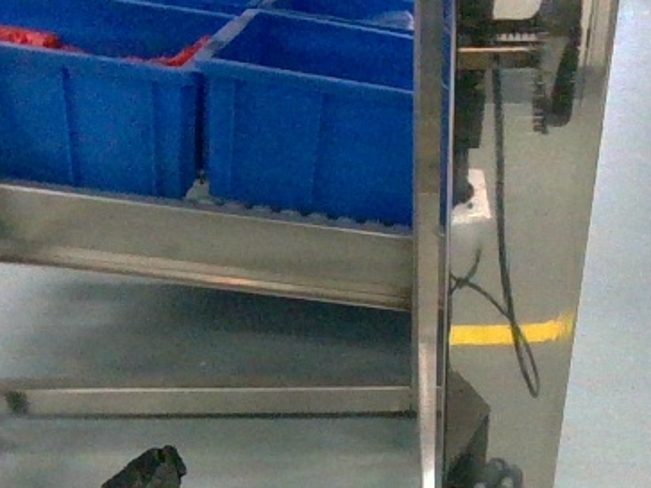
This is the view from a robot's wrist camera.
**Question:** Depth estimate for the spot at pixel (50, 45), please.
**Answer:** approximately 1.135 m

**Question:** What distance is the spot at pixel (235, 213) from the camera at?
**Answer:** approximately 0.879 m

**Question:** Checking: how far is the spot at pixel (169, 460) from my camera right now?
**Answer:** approximately 0.103 m

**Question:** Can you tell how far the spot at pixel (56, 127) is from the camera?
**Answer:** approximately 0.890 m

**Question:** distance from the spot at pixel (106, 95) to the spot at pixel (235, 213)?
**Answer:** approximately 0.195 m

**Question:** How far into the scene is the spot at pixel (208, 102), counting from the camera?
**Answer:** approximately 0.860 m

